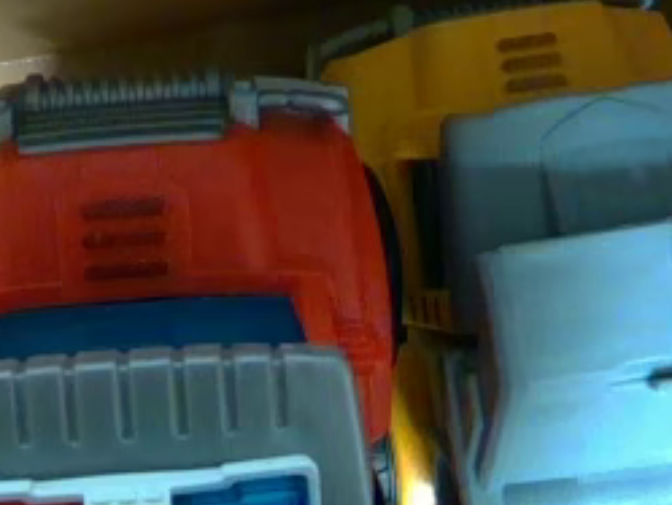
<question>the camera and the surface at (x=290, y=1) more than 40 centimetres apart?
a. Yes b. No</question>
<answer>b.</answer>
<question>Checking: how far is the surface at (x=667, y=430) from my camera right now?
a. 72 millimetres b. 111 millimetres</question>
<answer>b.</answer>
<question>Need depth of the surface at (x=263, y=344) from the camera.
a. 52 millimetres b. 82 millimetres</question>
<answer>b.</answer>
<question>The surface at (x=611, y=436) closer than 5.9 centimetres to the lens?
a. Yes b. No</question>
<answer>b.</answer>
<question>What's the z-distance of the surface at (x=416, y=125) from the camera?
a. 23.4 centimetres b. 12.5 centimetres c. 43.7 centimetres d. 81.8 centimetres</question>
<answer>b.</answer>
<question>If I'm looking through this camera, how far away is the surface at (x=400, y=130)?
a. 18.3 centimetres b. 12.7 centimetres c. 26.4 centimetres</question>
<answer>b.</answer>
